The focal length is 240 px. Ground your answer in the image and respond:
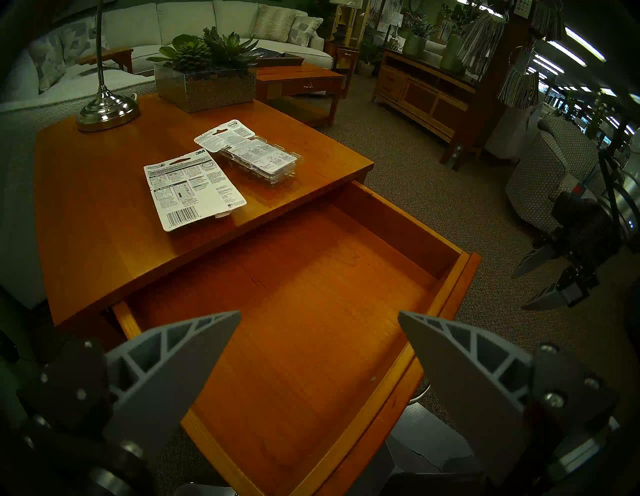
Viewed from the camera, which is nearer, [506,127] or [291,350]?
[291,350]

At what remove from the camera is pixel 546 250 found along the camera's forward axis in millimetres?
329

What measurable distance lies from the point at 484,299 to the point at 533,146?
1382mm

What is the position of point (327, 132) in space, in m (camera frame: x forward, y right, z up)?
(2.124, 0.071, 1.046)

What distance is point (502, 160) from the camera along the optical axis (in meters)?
2.691

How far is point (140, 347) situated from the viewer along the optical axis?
67 mm

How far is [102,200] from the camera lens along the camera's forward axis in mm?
289

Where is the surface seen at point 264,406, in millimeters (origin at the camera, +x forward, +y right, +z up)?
(264, -64, -182)

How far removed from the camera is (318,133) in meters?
0.554

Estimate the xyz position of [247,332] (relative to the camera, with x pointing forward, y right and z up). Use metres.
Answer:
(0.320, -0.096, -0.113)

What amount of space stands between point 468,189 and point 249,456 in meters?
2.260

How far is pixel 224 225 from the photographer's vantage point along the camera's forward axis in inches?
11.88

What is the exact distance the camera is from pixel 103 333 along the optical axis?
0.233 meters

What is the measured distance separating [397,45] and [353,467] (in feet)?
17.500

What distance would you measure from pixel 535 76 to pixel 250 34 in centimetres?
301.5

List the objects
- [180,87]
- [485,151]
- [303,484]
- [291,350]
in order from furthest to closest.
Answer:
[485,151] → [180,87] → [291,350] → [303,484]

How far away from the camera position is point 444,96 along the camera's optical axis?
90.08 inches

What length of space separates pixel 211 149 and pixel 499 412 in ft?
1.428

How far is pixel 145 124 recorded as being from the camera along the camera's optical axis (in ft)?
1.482

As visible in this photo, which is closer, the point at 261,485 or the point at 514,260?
the point at 261,485

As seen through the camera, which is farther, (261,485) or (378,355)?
(378,355)

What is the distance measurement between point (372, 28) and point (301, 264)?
528.6 cm

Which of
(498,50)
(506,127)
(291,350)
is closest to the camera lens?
(291,350)
